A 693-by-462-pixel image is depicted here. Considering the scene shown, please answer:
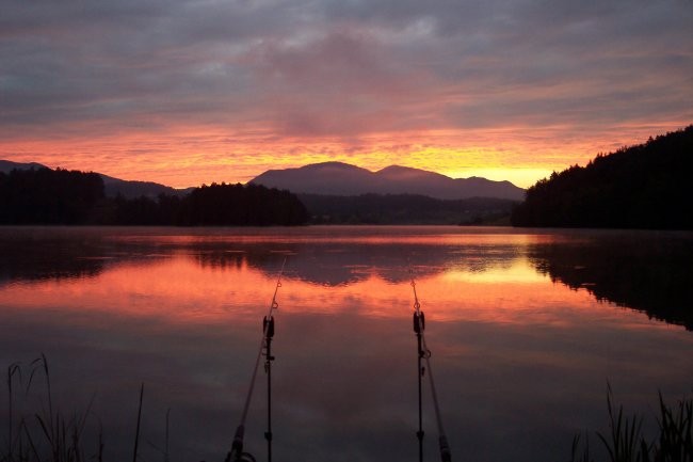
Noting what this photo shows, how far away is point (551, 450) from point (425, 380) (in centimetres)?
243

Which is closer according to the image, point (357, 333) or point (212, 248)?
point (357, 333)

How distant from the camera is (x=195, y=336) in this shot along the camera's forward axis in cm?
1154

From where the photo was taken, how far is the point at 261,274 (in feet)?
74.6

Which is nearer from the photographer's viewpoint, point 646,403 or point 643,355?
point 646,403

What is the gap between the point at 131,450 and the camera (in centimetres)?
627

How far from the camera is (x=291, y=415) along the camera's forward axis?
725 centimetres

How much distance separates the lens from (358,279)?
68.9 ft

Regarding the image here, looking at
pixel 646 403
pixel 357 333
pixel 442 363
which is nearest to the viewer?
pixel 646 403

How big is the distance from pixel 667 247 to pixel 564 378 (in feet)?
112

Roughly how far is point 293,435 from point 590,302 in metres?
11.2

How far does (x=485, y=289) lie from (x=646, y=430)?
477 inches

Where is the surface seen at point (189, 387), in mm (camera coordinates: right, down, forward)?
(-1951, 1944, 8266)

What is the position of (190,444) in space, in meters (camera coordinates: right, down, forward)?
(-1.51, 2.06, 6.45)

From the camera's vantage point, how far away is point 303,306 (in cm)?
1510

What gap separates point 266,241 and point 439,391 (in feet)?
150

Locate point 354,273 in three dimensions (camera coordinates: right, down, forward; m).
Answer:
(0.27, 1.46, 22.73)

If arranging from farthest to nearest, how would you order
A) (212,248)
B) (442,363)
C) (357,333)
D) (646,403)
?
(212,248)
(357,333)
(442,363)
(646,403)

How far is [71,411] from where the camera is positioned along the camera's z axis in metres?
7.26

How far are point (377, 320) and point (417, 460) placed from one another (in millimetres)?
7168

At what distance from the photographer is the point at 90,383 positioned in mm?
8430

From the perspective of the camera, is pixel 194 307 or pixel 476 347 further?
pixel 194 307

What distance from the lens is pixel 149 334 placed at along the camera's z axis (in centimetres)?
1180
